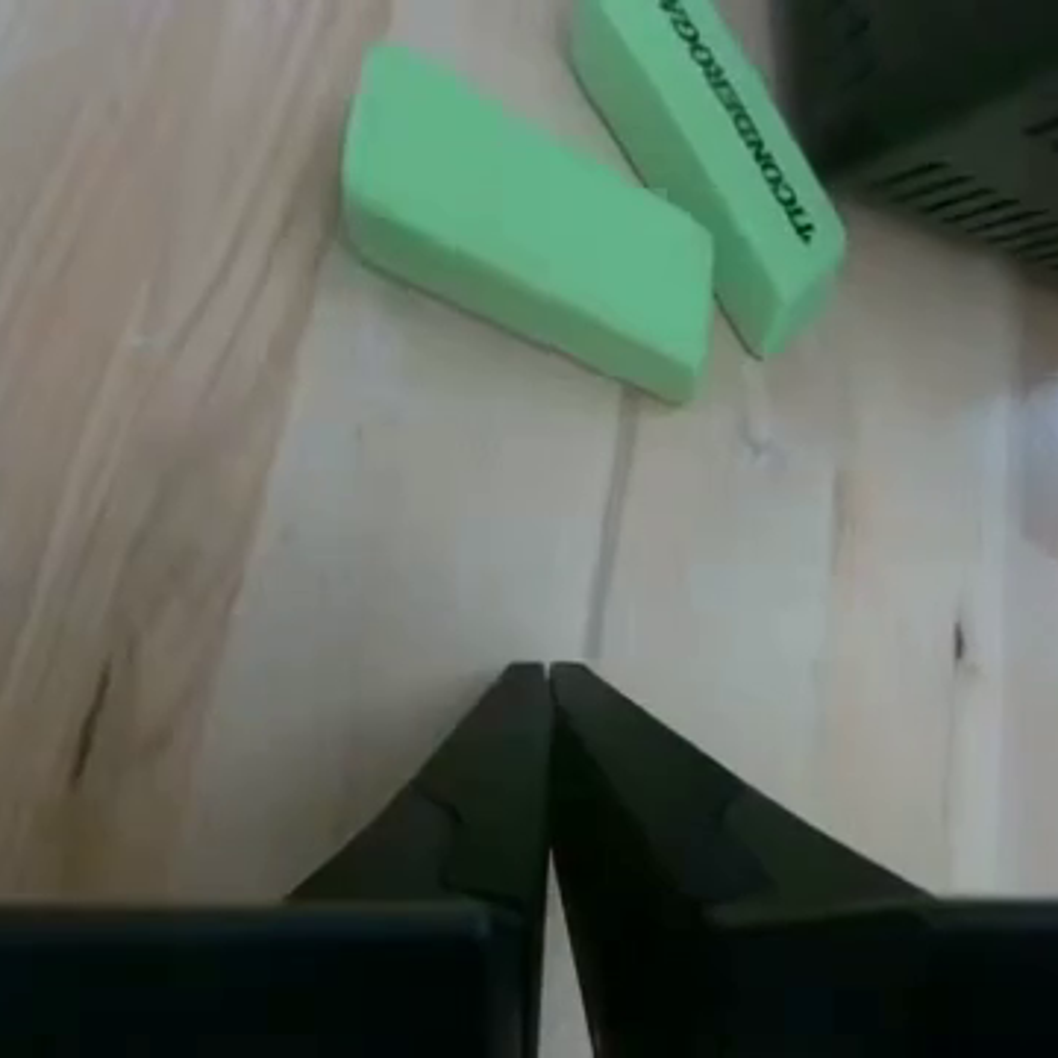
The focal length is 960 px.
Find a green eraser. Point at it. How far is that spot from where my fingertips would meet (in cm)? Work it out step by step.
Where the fingertips would meet: pixel (550, 705), depth ≈ 11.0 cm
Green eraser: pixel (504, 221), depth ≈ 11.9 cm
Ahead = object depth - fingertip depth = 11.9 - 11.0 = 0.9 cm
Right of the fingertips ≈ -0.5 cm
Down from the fingertips ≈ -5.9 cm
Total distance = √(ahead² + right² + down²) = √(0.9² + (-0.5)² + (-5.9)²) = 6.0 cm
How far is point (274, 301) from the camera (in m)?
0.117
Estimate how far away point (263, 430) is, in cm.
11.4
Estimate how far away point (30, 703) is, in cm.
9.9
